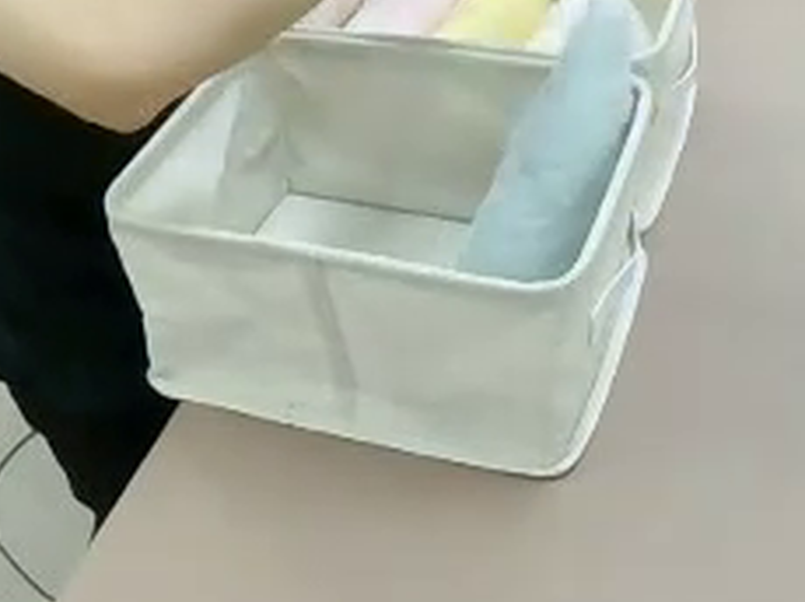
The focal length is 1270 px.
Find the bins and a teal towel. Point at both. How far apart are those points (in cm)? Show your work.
Bins: pixel (393, 267), depth: about 64.5 cm
Teal towel: pixel (558, 148), depth: about 70.4 cm
Gap in the image plane: about 12.0 cm
Depth gap = 70.4 - 64.5 = 5.9 cm
Distance = sqrt(gap in the image plane^2 + depth gap^2) = sqrt(12.0^2 + 5.9^2) = 13.4 cm
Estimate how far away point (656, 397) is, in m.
0.747
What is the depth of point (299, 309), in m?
0.694
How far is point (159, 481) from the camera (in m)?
0.741
